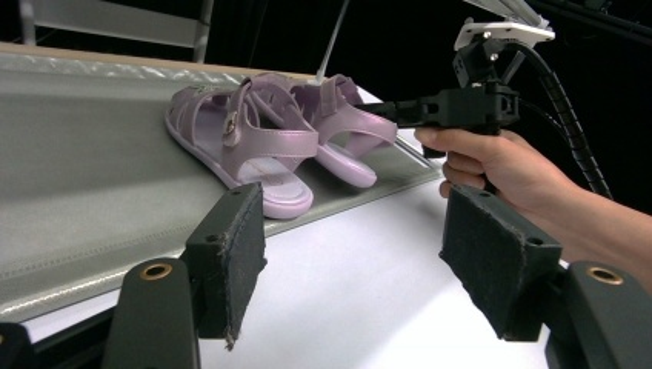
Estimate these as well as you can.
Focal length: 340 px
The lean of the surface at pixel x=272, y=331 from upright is 90 degrees.
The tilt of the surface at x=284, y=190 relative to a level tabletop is 3 degrees.
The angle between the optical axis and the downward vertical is 59 degrees.
